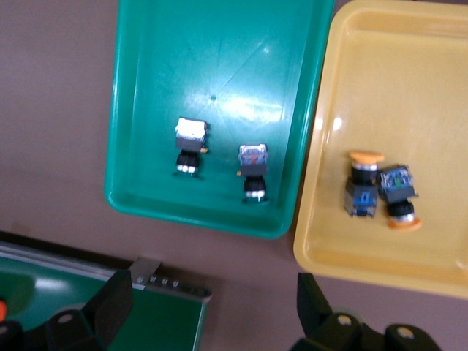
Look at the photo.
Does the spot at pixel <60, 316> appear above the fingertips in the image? no
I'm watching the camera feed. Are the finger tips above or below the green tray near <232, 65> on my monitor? below
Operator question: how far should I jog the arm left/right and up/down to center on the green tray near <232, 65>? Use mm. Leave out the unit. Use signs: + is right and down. [9, -178]
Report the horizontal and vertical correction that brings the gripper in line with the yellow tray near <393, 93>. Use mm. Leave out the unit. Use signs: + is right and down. [208, -141]
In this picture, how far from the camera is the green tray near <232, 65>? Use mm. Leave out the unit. 360
